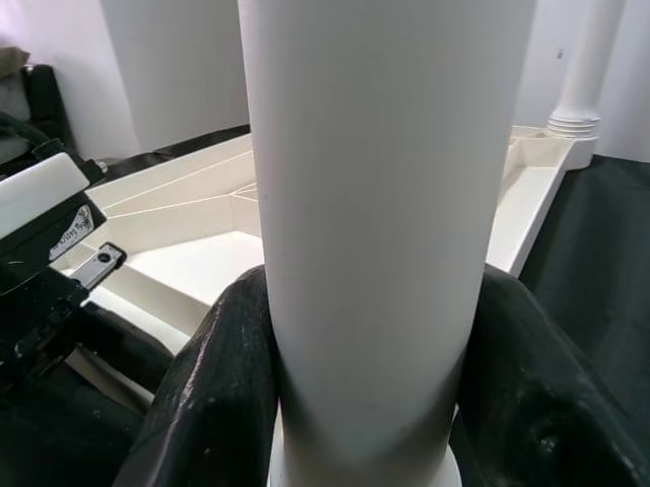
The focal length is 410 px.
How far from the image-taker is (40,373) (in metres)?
0.167

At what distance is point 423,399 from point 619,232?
0.302 metres

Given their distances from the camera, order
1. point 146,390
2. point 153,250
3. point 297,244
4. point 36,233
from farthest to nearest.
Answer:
1. point 153,250
2. point 146,390
3. point 36,233
4. point 297,244

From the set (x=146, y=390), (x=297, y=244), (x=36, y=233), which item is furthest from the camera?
(x=146, y=390)

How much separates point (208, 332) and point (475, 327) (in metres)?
0.043

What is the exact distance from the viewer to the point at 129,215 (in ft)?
0.975

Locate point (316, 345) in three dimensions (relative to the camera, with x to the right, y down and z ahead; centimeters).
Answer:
(-0.2, 1.6, 6.2)

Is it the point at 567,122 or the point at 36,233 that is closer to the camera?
the point at 36,233

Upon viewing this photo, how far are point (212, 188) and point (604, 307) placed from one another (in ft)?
1.043

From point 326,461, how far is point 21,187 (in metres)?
0.110

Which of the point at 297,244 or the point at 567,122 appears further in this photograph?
the point at 567,122

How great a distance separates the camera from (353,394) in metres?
0.063

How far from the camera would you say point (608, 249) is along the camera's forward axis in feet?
0.899

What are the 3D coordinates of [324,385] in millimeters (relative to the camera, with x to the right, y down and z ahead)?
(0, 23, 64)

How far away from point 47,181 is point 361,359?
0.111m

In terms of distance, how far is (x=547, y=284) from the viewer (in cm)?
24.5

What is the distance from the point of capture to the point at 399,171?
0.173ft

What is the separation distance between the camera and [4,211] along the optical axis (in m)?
0.111

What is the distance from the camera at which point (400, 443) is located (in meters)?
0.068

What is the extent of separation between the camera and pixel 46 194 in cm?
12.0

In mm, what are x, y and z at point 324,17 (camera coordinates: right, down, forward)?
(0, -26, 49)

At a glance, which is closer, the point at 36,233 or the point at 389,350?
the point at 389,350

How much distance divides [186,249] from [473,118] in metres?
0.293
